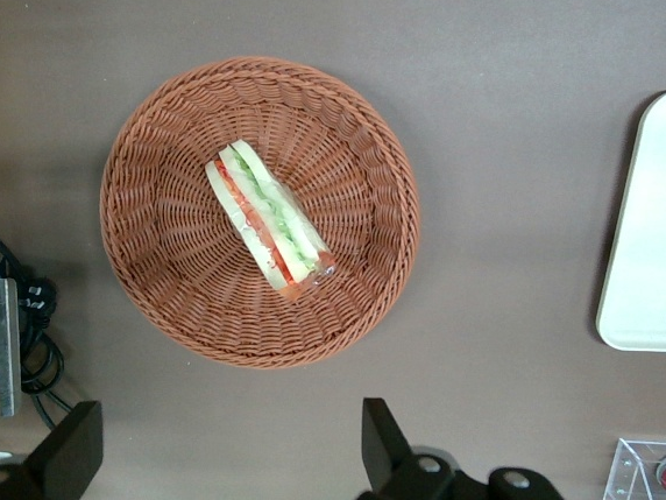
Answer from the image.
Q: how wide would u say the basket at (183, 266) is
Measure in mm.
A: approximately 291 mm
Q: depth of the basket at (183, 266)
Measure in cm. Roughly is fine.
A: approximately 47 cm
